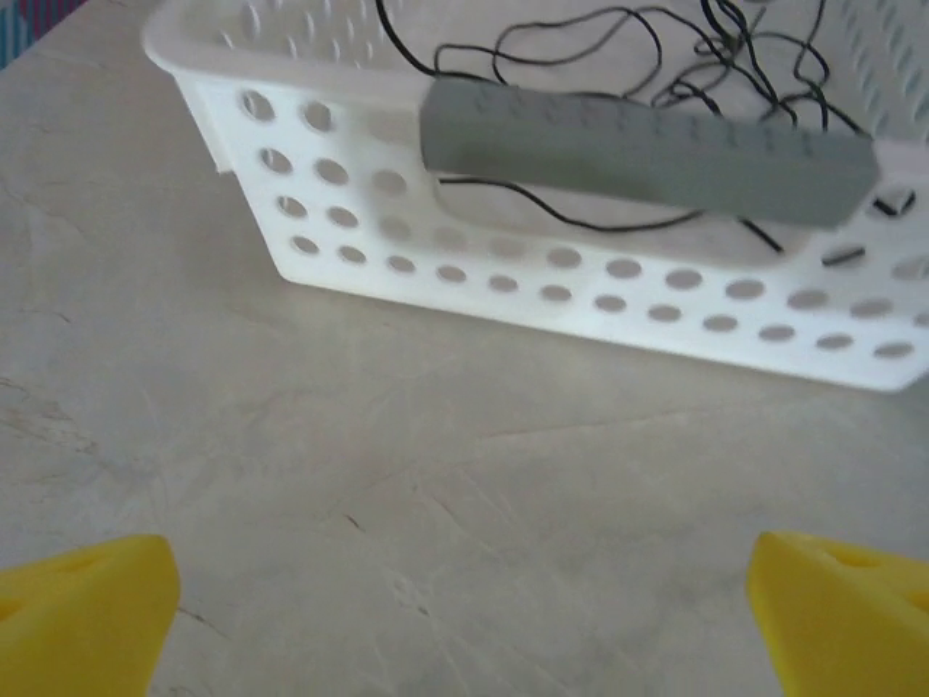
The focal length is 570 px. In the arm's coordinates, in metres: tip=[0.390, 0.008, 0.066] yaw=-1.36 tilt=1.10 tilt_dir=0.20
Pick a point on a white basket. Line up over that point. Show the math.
White basket: pixel (301, 98)
Going straight down, the gripper lands at: (453, 627)
Offset right in the image ≈ -0.032 m
Offset up in the image ≈ 0.079 m
Image right, in the arm's axes = (cos(yaw), sin(yaw)) = (cos(-1.36), sin(-1.36)) = (0.209, -0.978)
Image up, in the arm's axes = (-sin(yaw), cos(yaw)) = (0.978, 0.209)
Move = offset right · image right + offset up · image up = -0.032 · (0.209, -0.978) + 0.079 · (0.978, 0.209) = (0.071, 0.048) m
New position = tip + move = (0.390, 0.008) + (0.071, 0.048) = (0.461, 0.056) m
Distance to move = √(0.071² + 0.048²) = 0.086 m
Lined up before the move (within 0.02 m)? 0.086 ≥ 0.02, so no
